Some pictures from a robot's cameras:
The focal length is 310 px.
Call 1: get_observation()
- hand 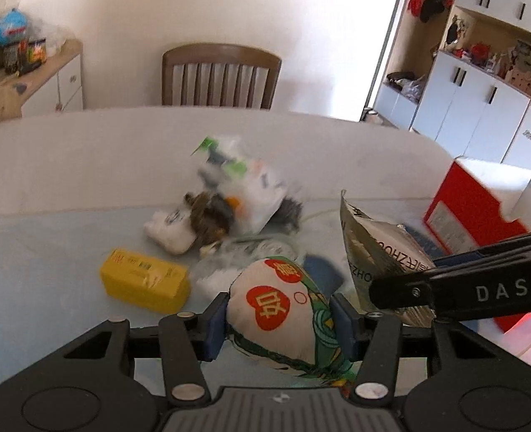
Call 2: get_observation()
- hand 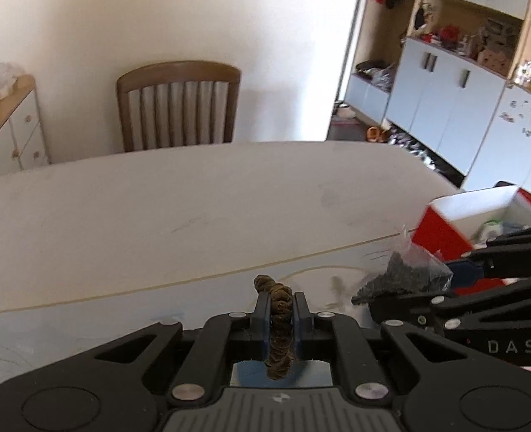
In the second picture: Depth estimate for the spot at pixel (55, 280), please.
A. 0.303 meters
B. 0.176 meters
A. 0.303 meters
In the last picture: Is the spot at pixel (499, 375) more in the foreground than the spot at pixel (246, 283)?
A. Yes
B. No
A. Yes
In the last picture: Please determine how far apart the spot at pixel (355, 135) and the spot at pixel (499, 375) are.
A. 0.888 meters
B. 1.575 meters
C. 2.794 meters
C. 2.794 meters
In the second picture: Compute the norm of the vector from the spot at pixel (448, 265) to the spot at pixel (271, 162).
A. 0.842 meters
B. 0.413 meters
B. 0.413 meters
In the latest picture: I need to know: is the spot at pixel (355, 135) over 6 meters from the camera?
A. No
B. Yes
A. No
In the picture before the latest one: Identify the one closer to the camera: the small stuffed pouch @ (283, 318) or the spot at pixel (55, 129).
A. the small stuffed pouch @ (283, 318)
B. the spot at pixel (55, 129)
A. the small stuffed pouch @ (283, 318)
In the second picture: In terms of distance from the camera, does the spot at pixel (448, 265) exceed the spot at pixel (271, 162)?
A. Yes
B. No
B. No
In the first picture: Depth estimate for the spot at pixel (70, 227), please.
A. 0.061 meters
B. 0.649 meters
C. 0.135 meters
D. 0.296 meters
D. 0.296 meters
